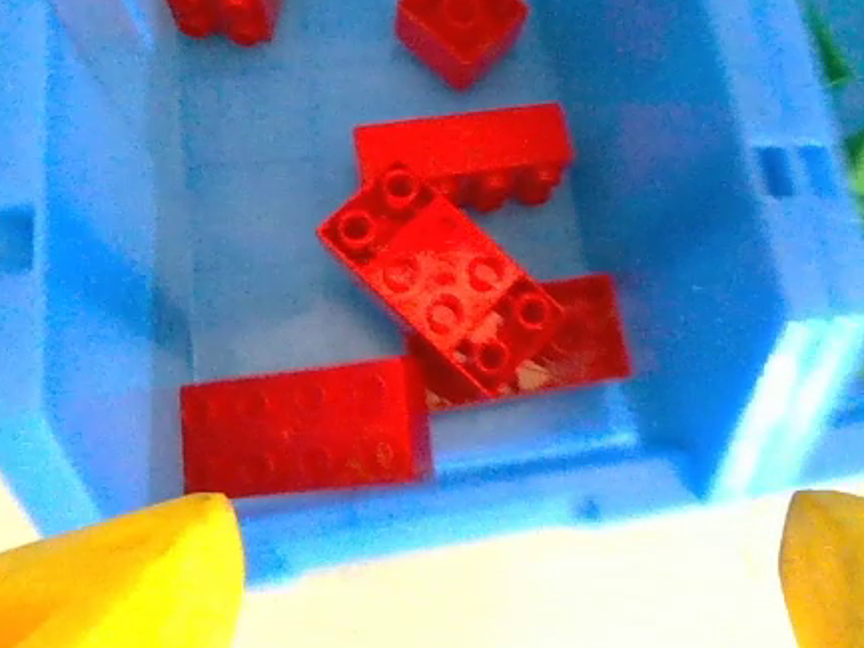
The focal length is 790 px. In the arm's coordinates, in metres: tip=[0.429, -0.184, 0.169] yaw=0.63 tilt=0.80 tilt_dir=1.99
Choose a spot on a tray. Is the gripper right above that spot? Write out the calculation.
Tray: at (56, 264)
Going straight down, the gripper lands at: (429, 525)
Gap right in the image ≈ -0.071 m
Gap up in the image ≈ 0.045 m
Image right, in the arm's axes = (cos(yaw), sin(yaw)) = (cos(0.63), sin(0.63)) = (0.808, 0.589)
Image up, in the arm's axes = (-sin(yaw), cos(yaw)) = (-0.589, 0.808)
Move = gap right × image right + gap up × image up = -0.071 × (0.808, 0.589) + 0.045 × (-0.589, 0.808) = (-0.084, -0.005) m
Goal = tip + move = (0.429, -0.184) + (-0.084, -0.005) = (0.345, -0.189) m
Distance to move = √((-0.084)² + (-0.005)²) = 0.084 m
Lined up (within 0.02 m)? 0.084 ≥ 0.02, so no
